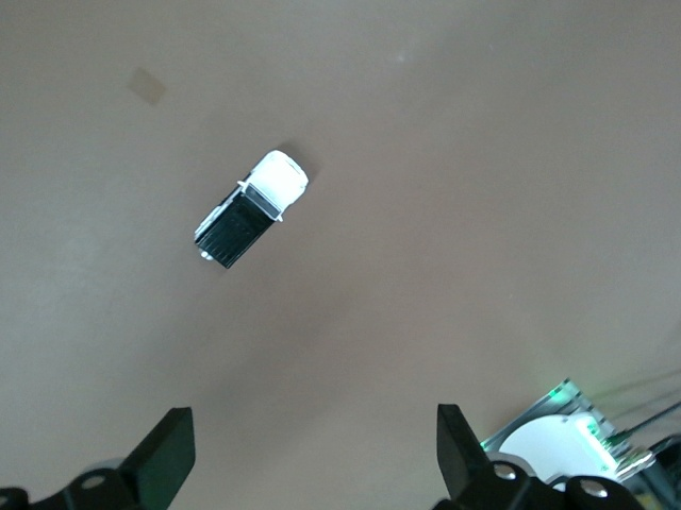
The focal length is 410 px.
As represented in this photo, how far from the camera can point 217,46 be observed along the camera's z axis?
38.0 centimetres

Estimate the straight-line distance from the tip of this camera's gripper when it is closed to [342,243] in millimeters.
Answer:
320

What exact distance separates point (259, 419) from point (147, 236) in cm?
28.4

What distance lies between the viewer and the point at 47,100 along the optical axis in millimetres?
378

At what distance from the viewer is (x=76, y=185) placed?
411 mm

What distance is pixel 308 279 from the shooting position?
486 mm

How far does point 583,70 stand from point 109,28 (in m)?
0.468

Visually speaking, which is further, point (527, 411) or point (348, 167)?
point (527, 411)

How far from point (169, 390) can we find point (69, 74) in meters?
0.367

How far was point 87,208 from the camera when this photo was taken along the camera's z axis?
16.58 inches

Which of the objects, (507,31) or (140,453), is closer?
(140,453)

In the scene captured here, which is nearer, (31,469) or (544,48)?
(544,48)

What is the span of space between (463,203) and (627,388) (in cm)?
42.8

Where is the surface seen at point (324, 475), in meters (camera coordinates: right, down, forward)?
(-0.030, 0.323, 0.613)

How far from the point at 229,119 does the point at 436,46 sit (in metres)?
0.218

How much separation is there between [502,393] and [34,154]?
64.2cm

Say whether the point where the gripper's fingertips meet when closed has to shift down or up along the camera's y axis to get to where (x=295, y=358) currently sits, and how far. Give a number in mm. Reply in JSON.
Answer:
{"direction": "down", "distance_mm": 64}

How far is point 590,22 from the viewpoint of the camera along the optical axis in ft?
1.363

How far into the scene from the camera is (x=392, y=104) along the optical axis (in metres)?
0.422

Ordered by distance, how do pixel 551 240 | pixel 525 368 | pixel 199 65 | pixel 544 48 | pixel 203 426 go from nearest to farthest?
pixel 199 65 → pixel 544 48 → pixel 551 240 → pixel 203 426 → pixel 525 368

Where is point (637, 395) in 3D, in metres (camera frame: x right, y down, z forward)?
(0.460, 0.213, 0.639)

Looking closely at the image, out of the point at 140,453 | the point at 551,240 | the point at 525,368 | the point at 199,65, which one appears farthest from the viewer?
the point at 525,368

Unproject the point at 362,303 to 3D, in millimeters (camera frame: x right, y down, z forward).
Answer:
(23, 54, 508)

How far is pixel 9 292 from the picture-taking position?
1.457 ft

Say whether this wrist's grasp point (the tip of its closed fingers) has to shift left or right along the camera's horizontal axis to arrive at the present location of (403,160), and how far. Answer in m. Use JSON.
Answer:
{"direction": "right", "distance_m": 0.075}

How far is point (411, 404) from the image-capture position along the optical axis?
1.909 ft

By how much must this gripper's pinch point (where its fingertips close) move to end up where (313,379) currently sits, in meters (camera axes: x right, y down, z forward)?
(-0.030, 0.096, 0.378)
